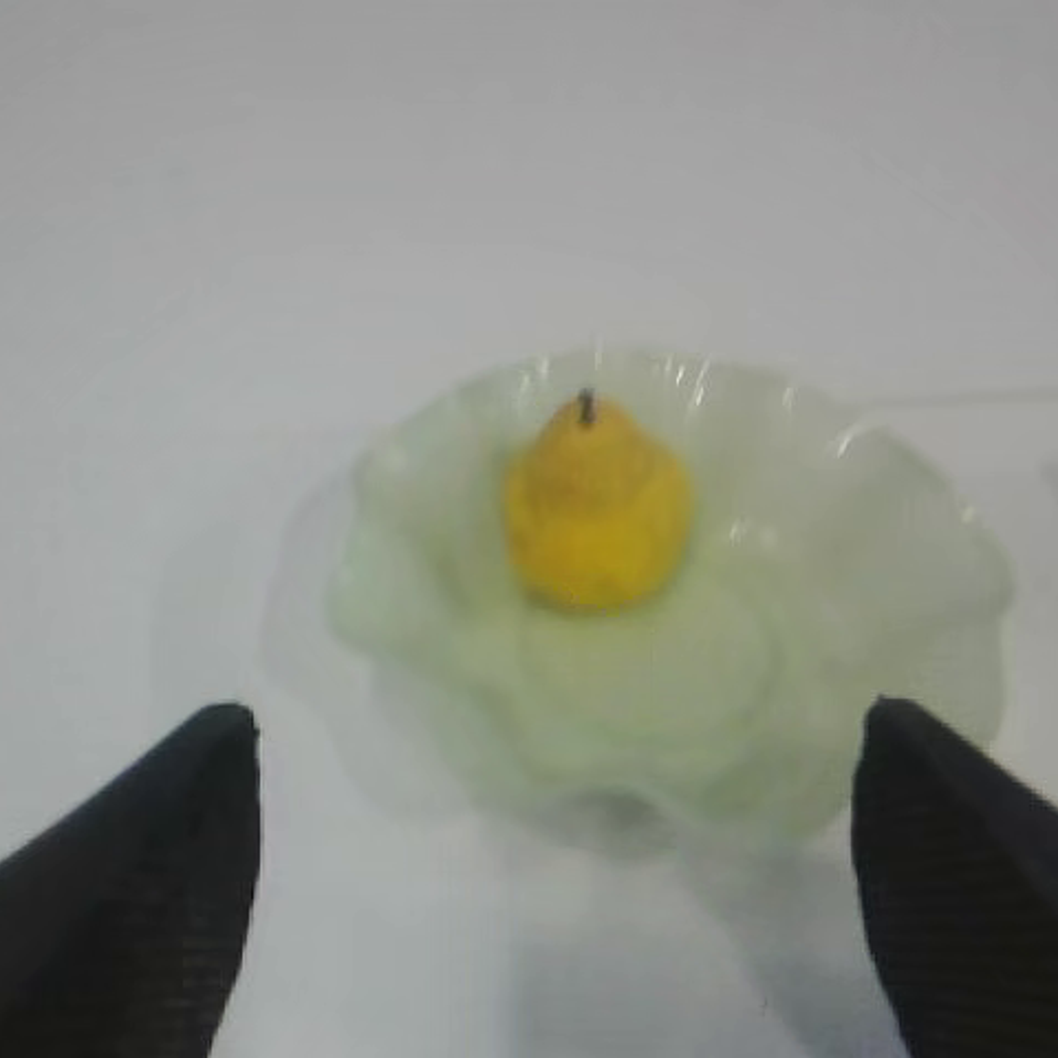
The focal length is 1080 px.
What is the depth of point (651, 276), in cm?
59.4
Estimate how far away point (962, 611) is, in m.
0.370
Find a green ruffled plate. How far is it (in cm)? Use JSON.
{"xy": [799, 598], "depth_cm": 41.8}
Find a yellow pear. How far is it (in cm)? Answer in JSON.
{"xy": [591, 508], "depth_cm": 35.9}
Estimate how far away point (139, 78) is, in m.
0.734
